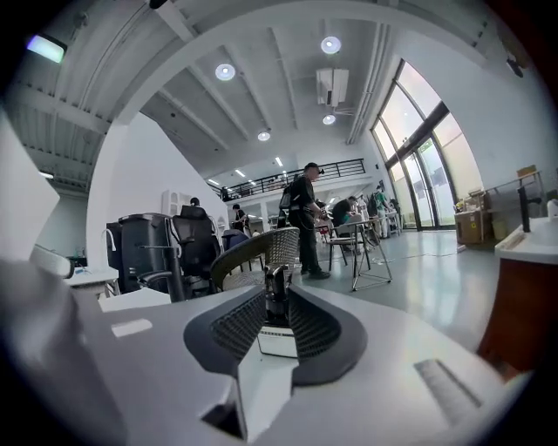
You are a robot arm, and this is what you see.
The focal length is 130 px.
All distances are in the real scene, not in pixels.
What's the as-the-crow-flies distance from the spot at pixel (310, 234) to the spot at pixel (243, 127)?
About 6.35 meters.
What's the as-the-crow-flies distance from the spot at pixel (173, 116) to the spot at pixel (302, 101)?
About 5.13 meters.
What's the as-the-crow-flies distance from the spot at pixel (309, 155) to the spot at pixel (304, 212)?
About 5.11 meters.
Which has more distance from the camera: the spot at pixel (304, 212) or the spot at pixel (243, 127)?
The spot at pixel (243, 127).
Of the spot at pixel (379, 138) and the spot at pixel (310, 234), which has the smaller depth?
The spot at pixel (310, 234).
